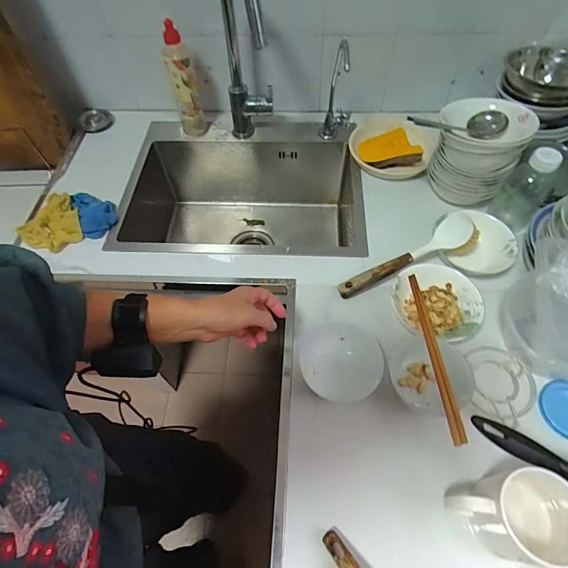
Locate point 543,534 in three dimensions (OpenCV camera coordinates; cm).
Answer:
(30.3, 29.3, 43.9)

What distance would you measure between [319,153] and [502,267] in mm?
463

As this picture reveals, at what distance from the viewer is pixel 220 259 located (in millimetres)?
700

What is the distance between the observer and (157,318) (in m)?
0.43

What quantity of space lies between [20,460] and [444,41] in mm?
943

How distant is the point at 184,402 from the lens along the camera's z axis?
1.41 meters

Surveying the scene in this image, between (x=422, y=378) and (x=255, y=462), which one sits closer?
(x=422, y=378)

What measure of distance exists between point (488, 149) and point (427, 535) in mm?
609

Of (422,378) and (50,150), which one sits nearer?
(422,378)

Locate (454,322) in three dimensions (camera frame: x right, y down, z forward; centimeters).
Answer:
(26.7, 6.1, 59.0)

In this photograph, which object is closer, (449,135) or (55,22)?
(449,135)

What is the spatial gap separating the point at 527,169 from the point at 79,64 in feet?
3.22

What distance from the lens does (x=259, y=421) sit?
1.41 meters

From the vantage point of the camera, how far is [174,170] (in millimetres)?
927

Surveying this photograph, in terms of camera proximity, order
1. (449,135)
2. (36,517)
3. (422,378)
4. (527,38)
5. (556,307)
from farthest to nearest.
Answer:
(527,38) > (449,135) > (422,378) > (556,307) > (36,517)

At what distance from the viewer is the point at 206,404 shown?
1.41 metres

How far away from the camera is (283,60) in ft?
2.63

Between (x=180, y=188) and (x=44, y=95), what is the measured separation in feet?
1.09

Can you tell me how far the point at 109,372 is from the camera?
42.0 centimetres

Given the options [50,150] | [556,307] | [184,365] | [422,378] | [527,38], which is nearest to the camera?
[556,307]

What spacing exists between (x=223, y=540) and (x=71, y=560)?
43.77 inches

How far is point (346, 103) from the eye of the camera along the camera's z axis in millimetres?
866

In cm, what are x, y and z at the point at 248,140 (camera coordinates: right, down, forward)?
(-8.0, -32.2, 84.3)
